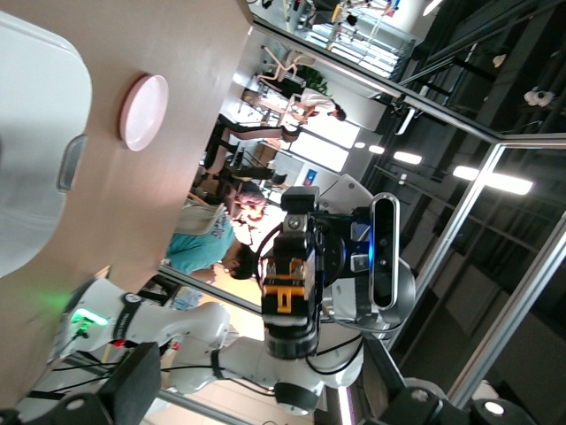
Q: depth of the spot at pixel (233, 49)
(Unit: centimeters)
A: 123.4 centimeters
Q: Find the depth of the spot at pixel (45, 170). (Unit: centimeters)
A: 32.3 centimeters
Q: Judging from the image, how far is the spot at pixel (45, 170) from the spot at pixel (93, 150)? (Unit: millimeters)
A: 376 millimeters
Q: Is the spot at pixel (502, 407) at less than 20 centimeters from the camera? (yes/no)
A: Yes
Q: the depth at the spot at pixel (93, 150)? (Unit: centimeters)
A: 66.0 centimeters
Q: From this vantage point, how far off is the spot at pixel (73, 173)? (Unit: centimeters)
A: 36.6 centimeters
